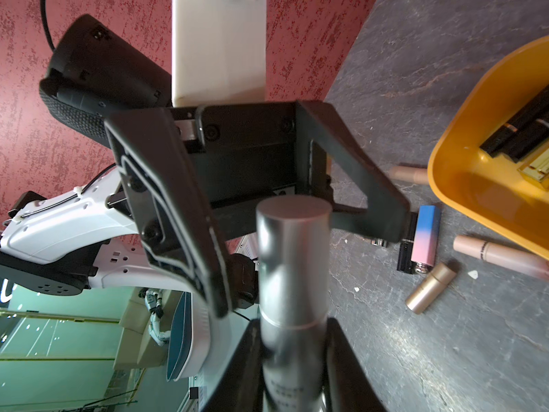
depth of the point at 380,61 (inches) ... 19
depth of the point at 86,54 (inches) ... 6
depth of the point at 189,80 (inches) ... 5
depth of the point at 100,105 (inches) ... 6
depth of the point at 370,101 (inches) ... 18
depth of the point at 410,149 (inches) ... 14
